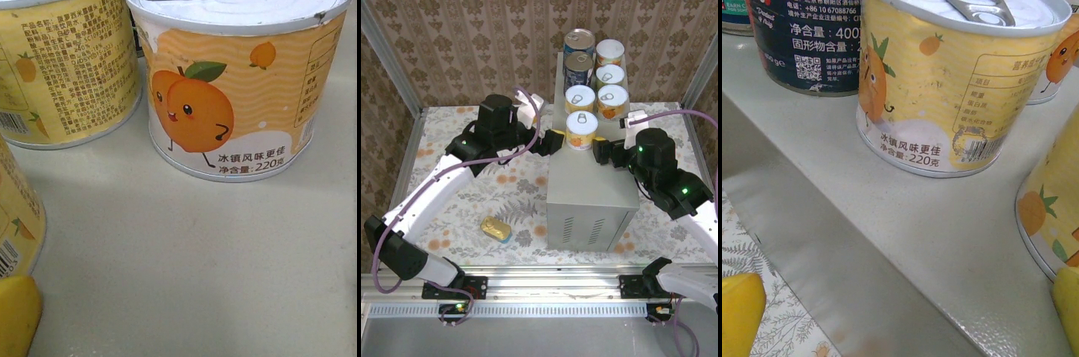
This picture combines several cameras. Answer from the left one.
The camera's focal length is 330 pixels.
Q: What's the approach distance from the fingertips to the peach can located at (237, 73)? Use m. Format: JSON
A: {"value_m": 0.026}
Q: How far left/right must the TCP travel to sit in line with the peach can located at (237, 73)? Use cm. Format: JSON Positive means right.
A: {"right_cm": 1.0}
